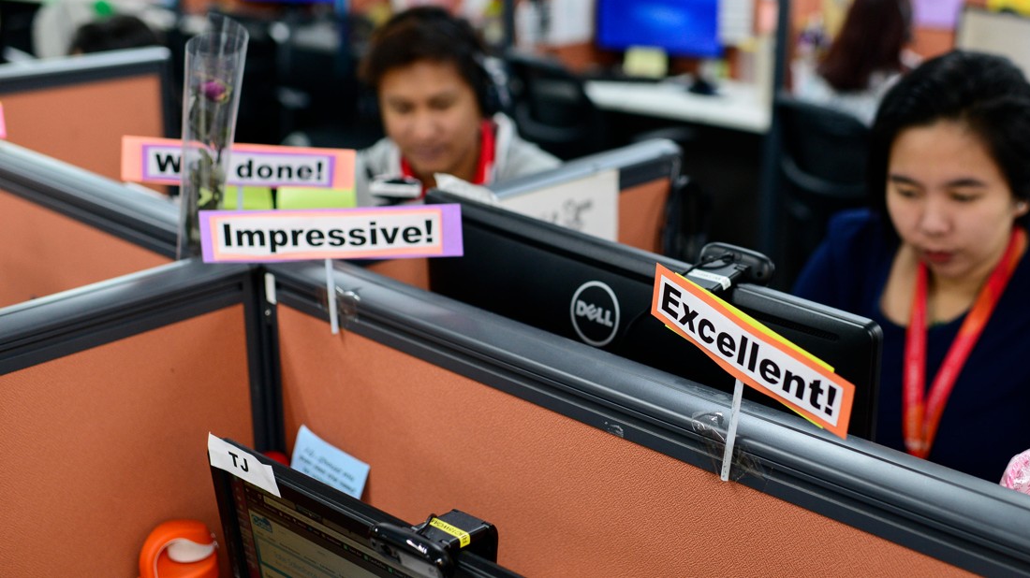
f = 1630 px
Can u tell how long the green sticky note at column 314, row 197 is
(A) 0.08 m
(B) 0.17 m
A

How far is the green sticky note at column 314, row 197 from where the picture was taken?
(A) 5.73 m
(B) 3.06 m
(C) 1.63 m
C

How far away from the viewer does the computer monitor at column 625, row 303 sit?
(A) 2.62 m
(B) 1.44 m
B

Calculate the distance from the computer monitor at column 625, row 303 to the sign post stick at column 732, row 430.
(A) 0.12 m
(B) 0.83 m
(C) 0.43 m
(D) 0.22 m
D

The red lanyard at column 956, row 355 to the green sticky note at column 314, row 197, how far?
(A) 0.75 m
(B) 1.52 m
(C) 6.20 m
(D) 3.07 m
A

